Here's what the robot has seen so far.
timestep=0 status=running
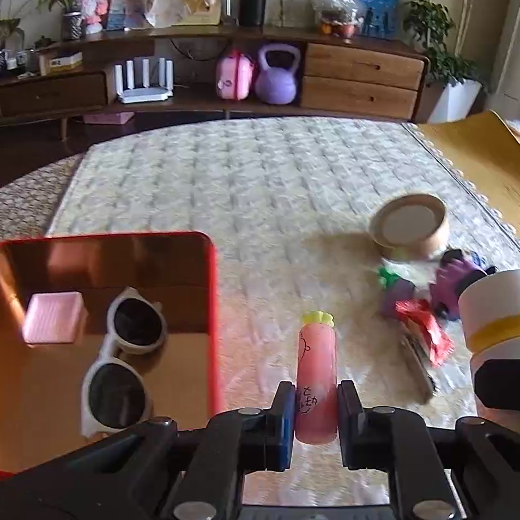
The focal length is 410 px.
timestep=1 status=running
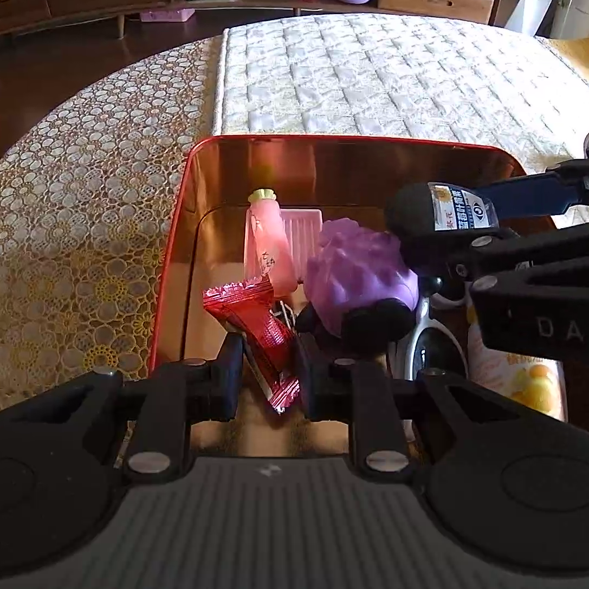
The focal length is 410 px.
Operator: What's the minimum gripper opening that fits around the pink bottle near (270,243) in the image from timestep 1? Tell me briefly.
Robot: Somewhere near 0.016 m.
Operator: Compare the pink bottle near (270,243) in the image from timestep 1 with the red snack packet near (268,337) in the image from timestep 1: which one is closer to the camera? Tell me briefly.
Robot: the red snack packet
